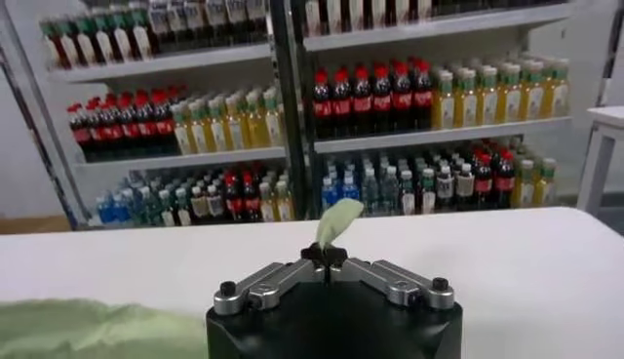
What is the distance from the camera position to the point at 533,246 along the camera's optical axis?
38.8 centimetres

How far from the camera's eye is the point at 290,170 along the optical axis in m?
1.133

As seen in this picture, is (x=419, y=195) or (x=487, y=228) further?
(x=419, y=195)

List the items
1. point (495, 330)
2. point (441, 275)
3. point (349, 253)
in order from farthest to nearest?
point (349, 253) → point (441, 275) → point (495, 330)

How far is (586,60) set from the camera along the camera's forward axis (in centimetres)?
99.8

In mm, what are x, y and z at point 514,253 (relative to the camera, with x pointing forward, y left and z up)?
(381, -236, -83)

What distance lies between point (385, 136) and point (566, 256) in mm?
810

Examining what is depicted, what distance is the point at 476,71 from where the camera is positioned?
1.103 meters

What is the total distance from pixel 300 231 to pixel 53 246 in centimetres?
41.3

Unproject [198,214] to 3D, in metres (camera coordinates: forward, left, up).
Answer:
(1.324, 0.481, -0.126)

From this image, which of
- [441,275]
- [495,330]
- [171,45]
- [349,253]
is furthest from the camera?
[171,45]

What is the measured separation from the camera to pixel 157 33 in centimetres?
114.3

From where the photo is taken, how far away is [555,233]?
40.6 cm

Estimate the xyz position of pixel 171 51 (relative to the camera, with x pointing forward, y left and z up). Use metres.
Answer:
(1.174, 0.528, 0.482)

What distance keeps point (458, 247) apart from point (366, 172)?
822mm

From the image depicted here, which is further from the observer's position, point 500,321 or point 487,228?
point 487,228

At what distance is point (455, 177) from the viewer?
1.187 metres

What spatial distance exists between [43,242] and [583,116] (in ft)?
4.686

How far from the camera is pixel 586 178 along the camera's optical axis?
97.1 cm

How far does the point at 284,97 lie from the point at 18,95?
3.110 ft

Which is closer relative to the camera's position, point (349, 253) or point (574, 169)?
point (349, 253)

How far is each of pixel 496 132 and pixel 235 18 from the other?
3.225ft

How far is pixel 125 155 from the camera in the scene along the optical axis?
4.248 feet
